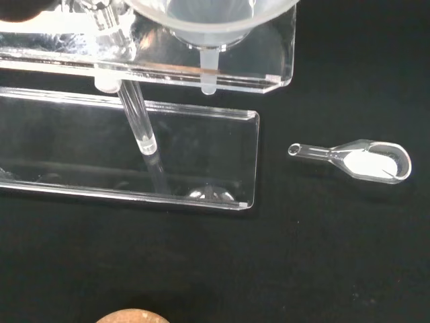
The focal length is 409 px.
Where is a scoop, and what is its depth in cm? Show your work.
Pixel: (363, 159)
Endpoints: (288, 148), (411, 166)
Span in the image = √((411 − 288)² + (166 − 148)²) = 124 px
Physical span ≈ 10.6 cm
Distance = focal length × physical span ÷ span in the image = 409 × 10.6 ÷ 124 = 35.0 cm
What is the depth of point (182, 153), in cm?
37.2
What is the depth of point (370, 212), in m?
0.358
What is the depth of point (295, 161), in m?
0.374
